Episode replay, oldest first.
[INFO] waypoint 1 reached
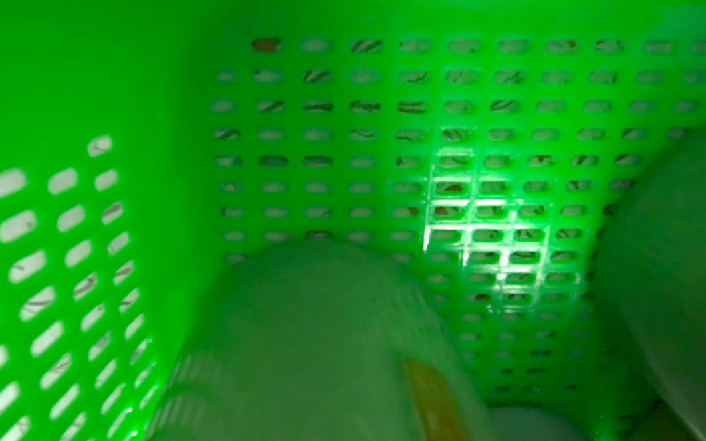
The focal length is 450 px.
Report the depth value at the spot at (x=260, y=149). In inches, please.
4.3 inches

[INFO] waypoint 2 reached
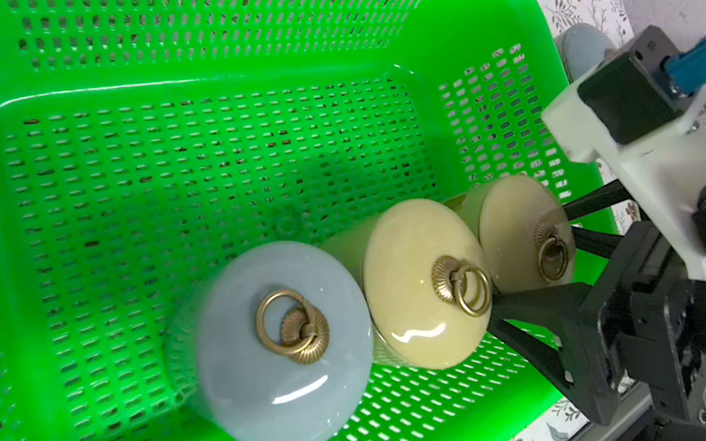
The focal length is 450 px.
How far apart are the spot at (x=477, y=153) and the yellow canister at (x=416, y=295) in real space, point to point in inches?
6.7 inches

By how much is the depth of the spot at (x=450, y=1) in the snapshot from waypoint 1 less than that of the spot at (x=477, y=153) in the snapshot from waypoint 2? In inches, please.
9.7 inches

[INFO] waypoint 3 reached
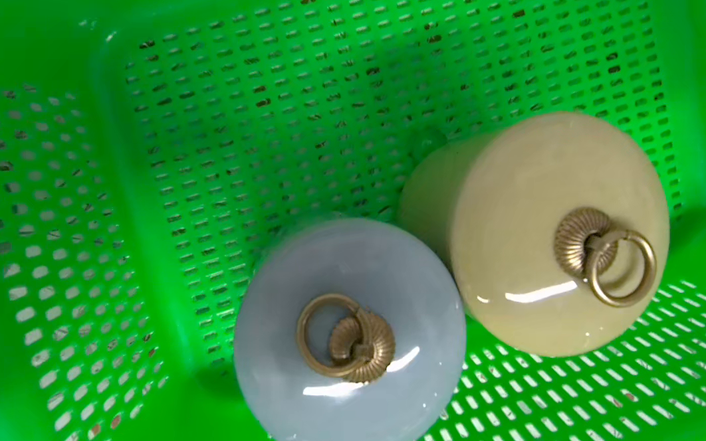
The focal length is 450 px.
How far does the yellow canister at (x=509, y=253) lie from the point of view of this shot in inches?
5.9 inches

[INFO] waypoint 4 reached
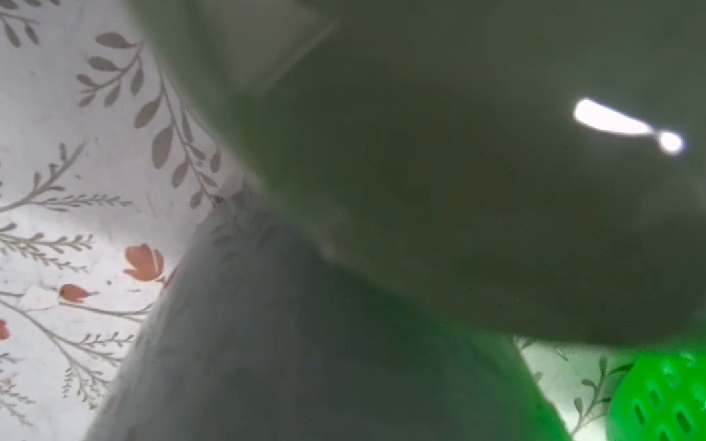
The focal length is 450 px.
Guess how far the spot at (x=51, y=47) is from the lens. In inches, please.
4.1 inches

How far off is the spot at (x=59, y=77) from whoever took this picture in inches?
4.2 inches

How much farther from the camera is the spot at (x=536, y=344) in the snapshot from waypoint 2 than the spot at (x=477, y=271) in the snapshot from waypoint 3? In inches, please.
3.3 inches

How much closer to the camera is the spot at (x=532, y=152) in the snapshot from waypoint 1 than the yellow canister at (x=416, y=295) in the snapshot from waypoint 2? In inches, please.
3.8 inches

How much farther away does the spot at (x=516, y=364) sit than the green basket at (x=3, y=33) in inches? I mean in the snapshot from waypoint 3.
2.3 inches

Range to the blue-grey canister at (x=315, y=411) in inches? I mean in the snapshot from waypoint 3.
5.5 inches

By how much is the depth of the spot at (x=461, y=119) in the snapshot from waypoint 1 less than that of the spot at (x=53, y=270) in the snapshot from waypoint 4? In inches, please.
0.9 inches

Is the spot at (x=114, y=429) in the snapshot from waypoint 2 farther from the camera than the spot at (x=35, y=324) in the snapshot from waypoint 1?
yes

